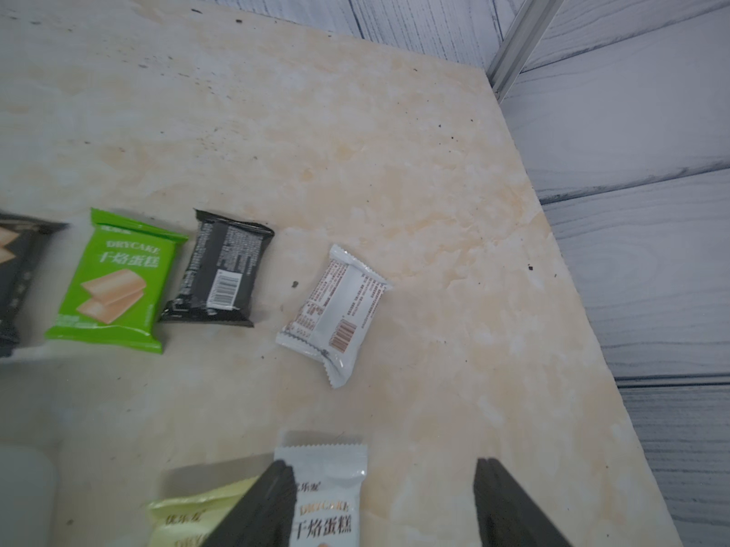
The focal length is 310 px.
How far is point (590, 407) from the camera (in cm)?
26.1
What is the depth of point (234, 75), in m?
0.287
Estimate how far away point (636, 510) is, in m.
0.237
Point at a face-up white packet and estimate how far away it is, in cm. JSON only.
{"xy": [335, 492], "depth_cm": 17.0}
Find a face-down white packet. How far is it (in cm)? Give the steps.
Position in the image: (335, 313)
Edge pixels: (307, 299), (365, 335)
Apparent size = √((365 - 307)² + (335 - 299)²) = 68 px
True size ≈ 4.5 cm
Distance from the camera = focal length · true size / apparent size = 310 · 4.5 / 68 = 20.5 cm
